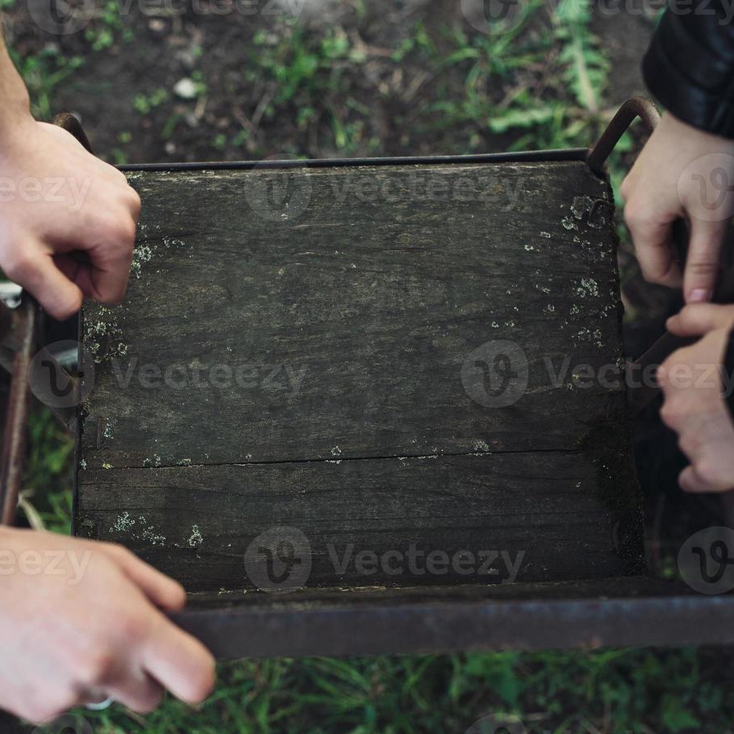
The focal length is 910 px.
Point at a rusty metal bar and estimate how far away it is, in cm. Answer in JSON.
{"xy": [15, 415], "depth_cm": 56.5}
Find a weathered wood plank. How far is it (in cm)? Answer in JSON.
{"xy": [364, 378], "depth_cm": 62.0}
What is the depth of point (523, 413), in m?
0.609
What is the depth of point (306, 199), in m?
0.665
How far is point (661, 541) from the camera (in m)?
0.947
